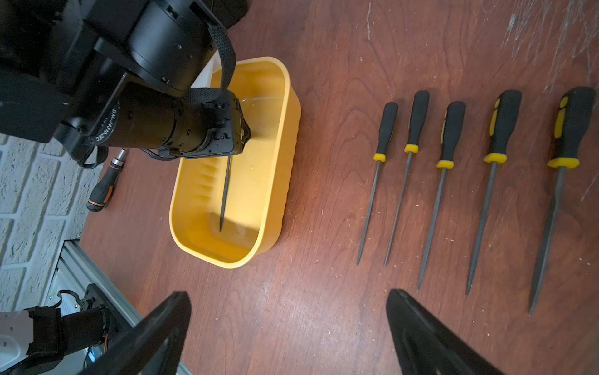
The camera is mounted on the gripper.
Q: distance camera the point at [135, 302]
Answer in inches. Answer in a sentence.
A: The point at [135, 302] has a depth from the camera of 16.2 inches.
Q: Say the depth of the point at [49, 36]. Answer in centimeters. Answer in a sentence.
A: The camera sees the point at [49, 36] at a depth of 11.9 centimeters.
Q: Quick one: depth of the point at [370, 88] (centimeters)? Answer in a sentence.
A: The z-distance from the camera to the point at [370, 88] is 25.8 centimeters.
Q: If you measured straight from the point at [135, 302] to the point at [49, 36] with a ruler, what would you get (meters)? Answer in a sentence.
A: A string stretched from the point at [135, 302] to the point at [49, 36] would measure 0.446 meters.
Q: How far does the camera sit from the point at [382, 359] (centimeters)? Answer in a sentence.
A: The depth of the point at [382, 359] is 20.9 centimeters.
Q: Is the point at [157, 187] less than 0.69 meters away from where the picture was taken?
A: yes
